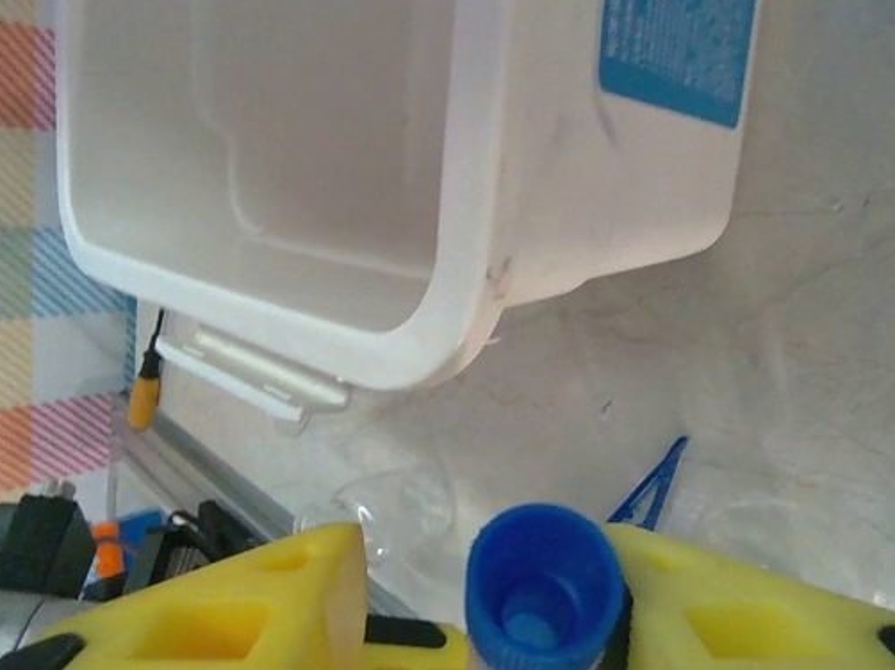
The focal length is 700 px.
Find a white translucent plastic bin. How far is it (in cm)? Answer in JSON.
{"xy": [343, 139], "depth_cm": 36.1}
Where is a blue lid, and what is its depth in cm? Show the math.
Pixel: (546, 578)
Endpoints: (466, 596), (623, 596)
Apparent size = 623 - 466 = 157 px
True size ≈ 1.5 cm
Depth = focal length * true size / apparent size = 700 * 1.5 / 157 = 6.7 cm
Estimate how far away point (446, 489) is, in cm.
38.8
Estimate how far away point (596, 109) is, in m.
0.172
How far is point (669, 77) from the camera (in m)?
0.200
